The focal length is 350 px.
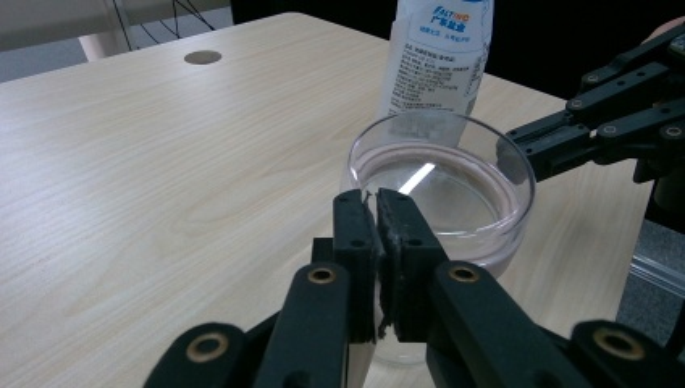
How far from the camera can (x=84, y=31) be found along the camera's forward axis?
1262 mm

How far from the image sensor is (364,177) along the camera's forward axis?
15.4cm

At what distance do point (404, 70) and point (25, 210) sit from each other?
287 mm

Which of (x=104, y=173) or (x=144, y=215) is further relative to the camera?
(x=104, y=173)

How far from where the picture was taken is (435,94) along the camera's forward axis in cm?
23.0

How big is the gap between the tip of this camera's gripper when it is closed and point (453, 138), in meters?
0.08

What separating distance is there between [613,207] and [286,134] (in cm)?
29.6

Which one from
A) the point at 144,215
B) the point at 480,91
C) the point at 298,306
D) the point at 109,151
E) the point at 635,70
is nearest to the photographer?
the point at 298,306

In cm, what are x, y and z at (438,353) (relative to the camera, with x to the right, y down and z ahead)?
(1.9, 3.2, 7.1)

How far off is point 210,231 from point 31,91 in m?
0.31

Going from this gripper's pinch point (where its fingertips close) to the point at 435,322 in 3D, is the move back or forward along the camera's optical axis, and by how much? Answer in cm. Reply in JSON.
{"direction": "back", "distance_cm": 4.2}

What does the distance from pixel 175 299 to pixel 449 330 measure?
0.633 ft

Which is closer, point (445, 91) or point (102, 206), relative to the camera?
point (445, 91)

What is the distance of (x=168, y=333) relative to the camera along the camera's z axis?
19.4cm

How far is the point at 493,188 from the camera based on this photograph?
0.16m

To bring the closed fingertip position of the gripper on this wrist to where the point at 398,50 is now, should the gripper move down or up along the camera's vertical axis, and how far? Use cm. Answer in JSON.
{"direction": "up", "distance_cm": 9.9}

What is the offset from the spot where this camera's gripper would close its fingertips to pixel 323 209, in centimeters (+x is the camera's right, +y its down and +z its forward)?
(-2.4, 0.4, 15.9)

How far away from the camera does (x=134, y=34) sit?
1.46m

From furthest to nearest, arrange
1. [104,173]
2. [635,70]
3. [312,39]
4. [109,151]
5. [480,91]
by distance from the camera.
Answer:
[312,39] > [480,91] > [109,151] > [104,173] > [635,70]

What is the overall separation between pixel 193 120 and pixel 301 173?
139 mm

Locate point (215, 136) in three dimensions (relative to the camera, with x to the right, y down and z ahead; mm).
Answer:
(-121, -55, 334)

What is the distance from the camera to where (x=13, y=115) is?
340 millimetres

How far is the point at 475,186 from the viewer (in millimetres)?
168

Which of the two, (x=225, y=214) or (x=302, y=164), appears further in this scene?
(x=302, y=164)

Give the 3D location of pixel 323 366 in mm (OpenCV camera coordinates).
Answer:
(-3, 24, 49)

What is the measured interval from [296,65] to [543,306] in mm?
396

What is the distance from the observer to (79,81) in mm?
399
